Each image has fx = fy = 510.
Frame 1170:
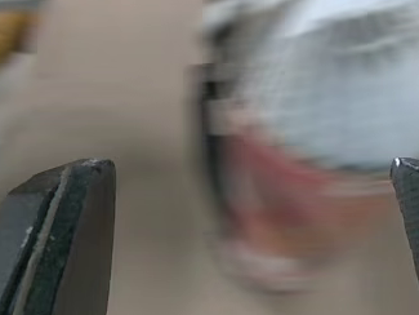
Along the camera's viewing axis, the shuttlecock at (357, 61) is 15.7 cm out.
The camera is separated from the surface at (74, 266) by 7.0 cm.
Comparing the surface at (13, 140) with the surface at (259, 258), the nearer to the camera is the surface at (259, 258).
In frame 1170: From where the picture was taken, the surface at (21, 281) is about 6.2 cm away.
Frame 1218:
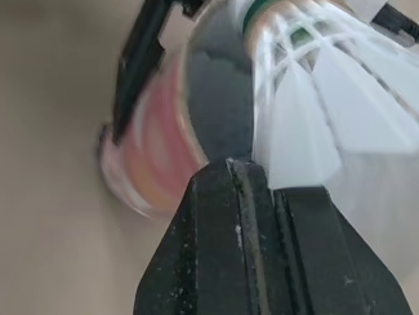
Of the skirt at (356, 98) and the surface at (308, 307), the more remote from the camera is the skirt at (356, 98).
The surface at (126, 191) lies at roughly 22.7 cm from the camera.
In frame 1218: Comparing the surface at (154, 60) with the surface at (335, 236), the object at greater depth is the surface at (154, 60).
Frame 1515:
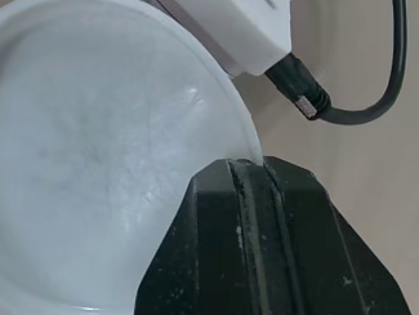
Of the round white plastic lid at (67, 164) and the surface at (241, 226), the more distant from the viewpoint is the round white plastic lid at (67, 164).
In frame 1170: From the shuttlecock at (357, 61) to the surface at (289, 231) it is 8.0 cm.
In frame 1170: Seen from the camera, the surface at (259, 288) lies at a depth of 25.8 cm.
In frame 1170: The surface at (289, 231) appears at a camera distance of 20.8 cm.
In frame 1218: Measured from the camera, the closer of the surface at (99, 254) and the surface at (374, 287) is the surface at (374, 287).
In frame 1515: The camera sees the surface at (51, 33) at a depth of 9.4 cm.
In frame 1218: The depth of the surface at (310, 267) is 6.3 cm.
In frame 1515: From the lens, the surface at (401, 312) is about 6.3 cm away.
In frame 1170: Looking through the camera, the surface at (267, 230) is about 21.7 cm away.
